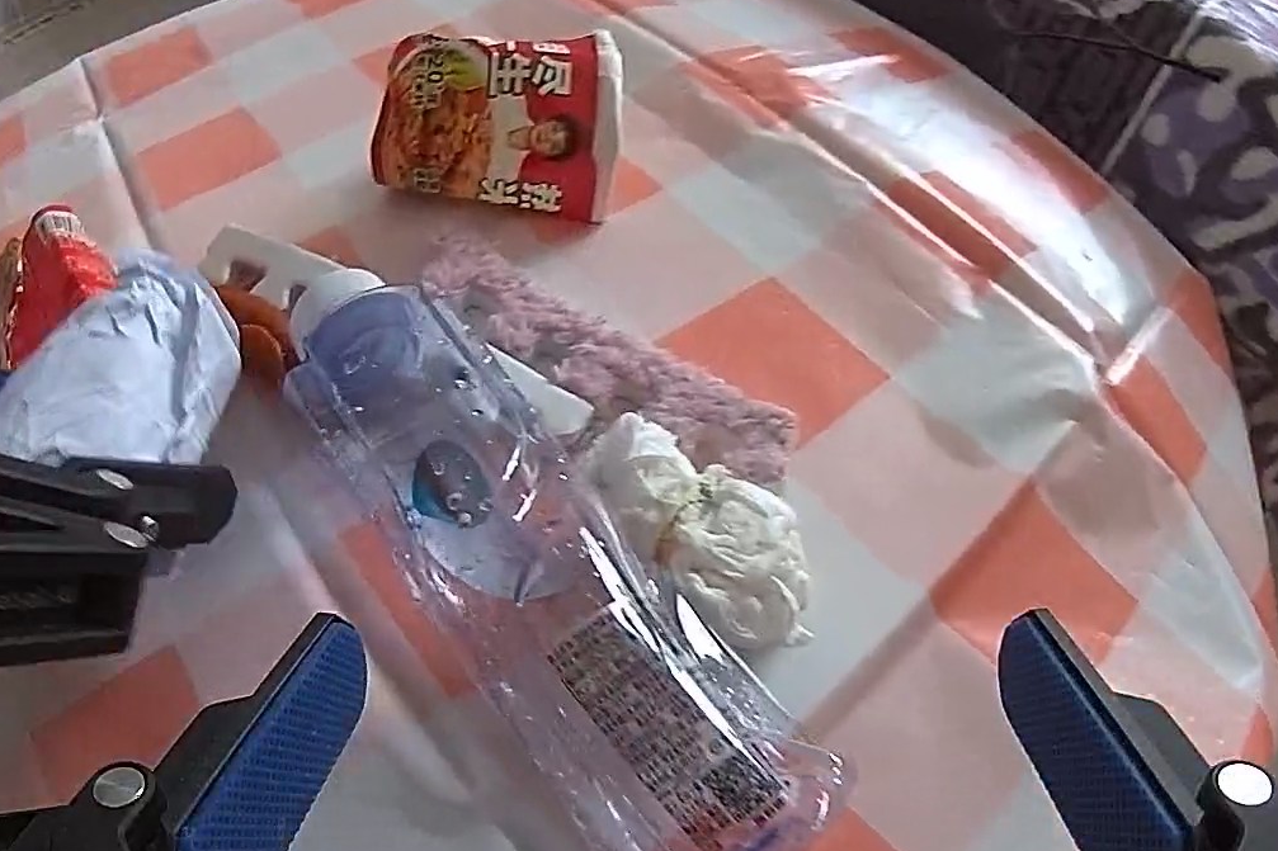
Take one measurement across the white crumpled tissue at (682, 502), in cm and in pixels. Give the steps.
Actual size ≈ 6.4 cm
Endpoints: (605, 430), (803, 616)
Size in the image = √((803 − 605)² + (616 − 430)²) = 272 px
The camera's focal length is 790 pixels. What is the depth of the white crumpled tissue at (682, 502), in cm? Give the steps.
Depth = focal length × actual size ÷ size in the image = 790 × 6.4 ÷ 272 = 18.6 cm
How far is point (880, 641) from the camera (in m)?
0.193
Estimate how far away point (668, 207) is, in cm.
28.6
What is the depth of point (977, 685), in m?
0.188
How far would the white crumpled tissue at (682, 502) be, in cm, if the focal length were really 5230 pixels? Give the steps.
Depth = focal length × actual size ÷ size in the image = 5230 × 6.4 ÷ 272 = 123.1 cm
